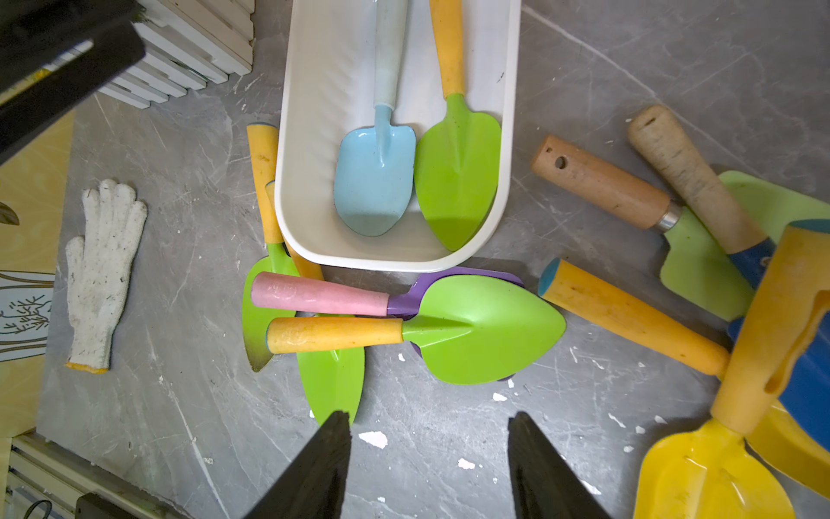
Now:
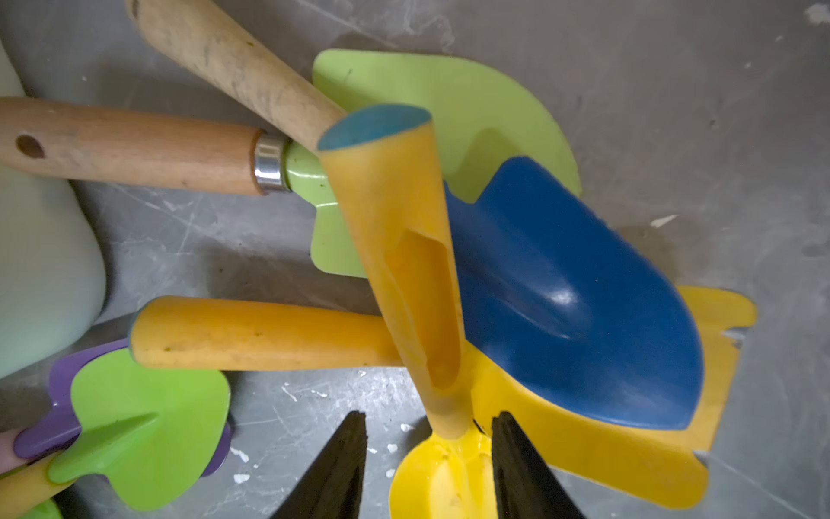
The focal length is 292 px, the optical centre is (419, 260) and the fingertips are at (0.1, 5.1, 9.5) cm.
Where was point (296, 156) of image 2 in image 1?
[684, 217]
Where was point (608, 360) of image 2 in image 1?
out of view
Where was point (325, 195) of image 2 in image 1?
[687, 243]
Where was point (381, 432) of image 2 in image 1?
[635, 414]
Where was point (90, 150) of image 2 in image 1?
[588, 173]
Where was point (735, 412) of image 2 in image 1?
out of view
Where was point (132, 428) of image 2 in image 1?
[456, 327]
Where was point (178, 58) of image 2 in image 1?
[652, 149]
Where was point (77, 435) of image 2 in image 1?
[414, 314]
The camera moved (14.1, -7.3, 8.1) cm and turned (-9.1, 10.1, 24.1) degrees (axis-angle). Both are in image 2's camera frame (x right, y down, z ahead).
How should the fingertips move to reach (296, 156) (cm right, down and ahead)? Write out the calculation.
In image 1: (684, 217)
Lens distortion: small
Without the rotation = (684, 217) rotated by (9.1, -10.1, -24.1) degrees = (571, 88)
Shift in x = 571 - 296 = 275 px
Pixels from centre = 571 - 419 = 152 px
Depth = (focal length * move right - pixels from centre * move ahead) / shift = (292 * 14.1 - 152 * 8.1) / 275 = (4117.2 - 1231.2) / 275 = 2886 / 275 = 10.5 cm
Right of the camera ≈ -4.5 cm
Down from the camera ≈ -3.5 cm
From the fingertips = (right, down, depth) - fingertips = (-4.5, -3.5, 10.5) - (0.1, 5.1, 9.5) = (-4.6, -8.6, 1.0) cm
Between the fingers? no
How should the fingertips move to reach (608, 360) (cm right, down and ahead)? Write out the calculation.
In image 1: out of view, so can't triangulate
Depth by eye ≈ 9.4 cm
Right of the camera ≈ 6.1 cm
Down from the camera ≈ 3.0 cm
From the fingertips = (right, down, depth) - fingertips = (6.1, 3.0, 9.4) - (0.1, 5.1, 9.5) = (6.0, -2.1, -0.1) cm
Between the fingers? no
